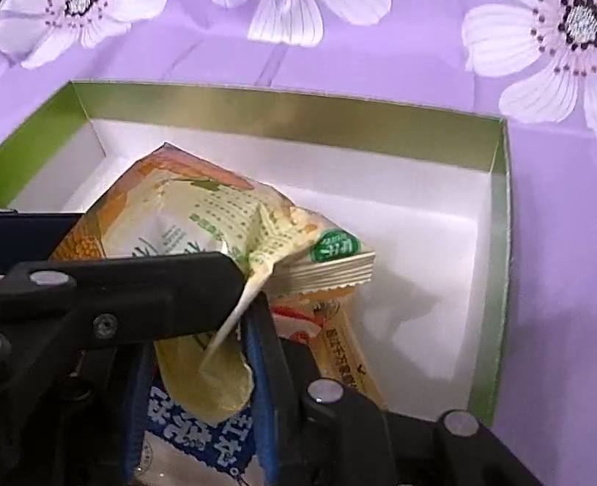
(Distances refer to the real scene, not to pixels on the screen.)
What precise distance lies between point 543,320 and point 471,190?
7.8 centimetres

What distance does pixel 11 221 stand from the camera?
113 millimetres

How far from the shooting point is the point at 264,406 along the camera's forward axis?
0.080 meters

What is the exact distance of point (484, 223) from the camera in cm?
21.6

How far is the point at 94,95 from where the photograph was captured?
26.0 centimetres

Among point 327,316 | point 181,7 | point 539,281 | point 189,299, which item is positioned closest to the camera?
point 189,299

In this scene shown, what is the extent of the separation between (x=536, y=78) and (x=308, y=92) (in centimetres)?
23.5

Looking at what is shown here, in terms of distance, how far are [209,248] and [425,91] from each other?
0.285m

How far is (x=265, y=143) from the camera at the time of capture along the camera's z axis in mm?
248

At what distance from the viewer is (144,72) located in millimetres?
380

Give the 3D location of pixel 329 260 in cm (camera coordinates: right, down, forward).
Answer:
(0.9, 0.5, 12.2)

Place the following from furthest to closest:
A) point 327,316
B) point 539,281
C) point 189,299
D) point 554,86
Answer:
point 554,86 > point 539,281 > point 327,316 > point 189,299

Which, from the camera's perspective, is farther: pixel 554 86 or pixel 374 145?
pixel 554 86

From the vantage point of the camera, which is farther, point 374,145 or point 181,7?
point 181,7

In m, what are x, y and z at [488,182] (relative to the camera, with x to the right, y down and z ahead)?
(0.100, -0.028, 0.217)

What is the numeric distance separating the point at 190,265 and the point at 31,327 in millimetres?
40

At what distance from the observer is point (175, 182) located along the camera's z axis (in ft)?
0.394

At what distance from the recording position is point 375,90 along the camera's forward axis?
34.1cm

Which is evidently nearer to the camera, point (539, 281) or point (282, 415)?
point (282, 415)

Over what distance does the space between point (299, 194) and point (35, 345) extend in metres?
0.217

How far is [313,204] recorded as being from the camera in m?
0.260

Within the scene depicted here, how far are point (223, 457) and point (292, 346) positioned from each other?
2.22 inches

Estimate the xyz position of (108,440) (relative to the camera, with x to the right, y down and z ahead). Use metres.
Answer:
(-0.030, 0.035, 0.066)
